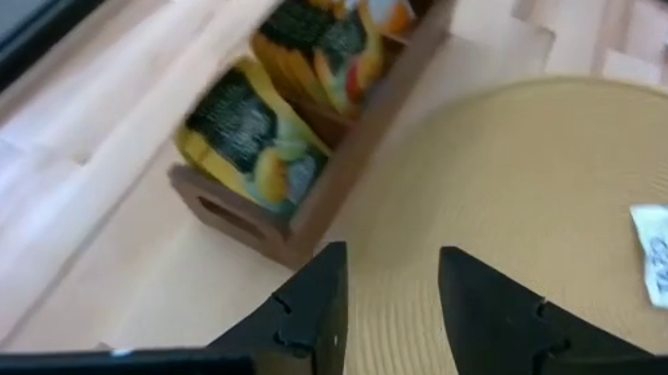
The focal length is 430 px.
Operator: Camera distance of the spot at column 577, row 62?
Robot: It's about 34 centimeters away.
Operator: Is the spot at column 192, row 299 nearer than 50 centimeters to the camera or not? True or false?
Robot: True.
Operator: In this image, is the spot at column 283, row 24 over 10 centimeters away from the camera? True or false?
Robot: True.
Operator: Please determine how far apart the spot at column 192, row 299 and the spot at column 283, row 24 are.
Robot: About 17 centimeters, straight-line.
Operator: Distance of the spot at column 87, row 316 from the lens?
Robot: Depth: 26 centimeters.
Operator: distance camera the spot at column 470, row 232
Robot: It's 27 centimeters away.
